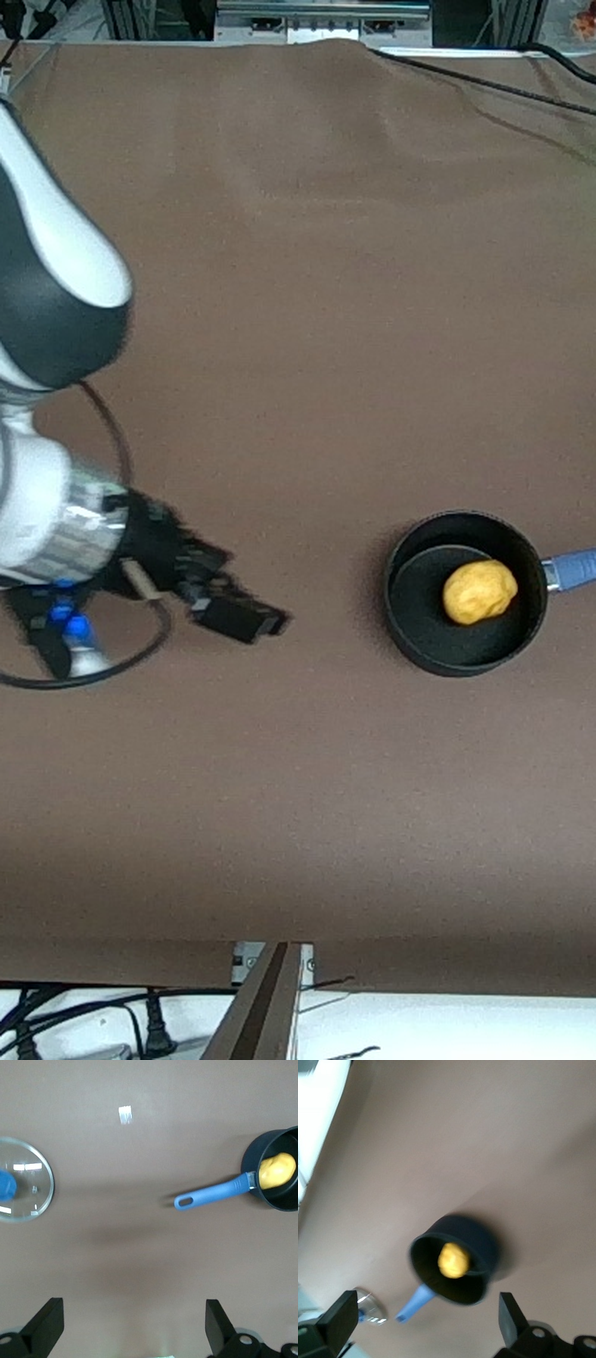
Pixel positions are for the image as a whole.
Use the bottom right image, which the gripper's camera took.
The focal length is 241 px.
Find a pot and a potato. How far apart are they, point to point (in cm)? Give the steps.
Pot: pixel (479, 1246), depth ≈ 41.7 cm
Potato: pixel (453, 1260), depth ≈ 45.8 cm
Gap across the image ≈ 5.5 cm
Depth gap = 45.8 − 41.7 = 4.1 cm
Distance = √(gap across the image² + depth gap²) = √(5.5² + 4.1²) = 6.9 cm
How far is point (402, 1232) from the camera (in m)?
0.597
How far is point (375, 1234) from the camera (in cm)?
65.8
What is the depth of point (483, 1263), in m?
0.408
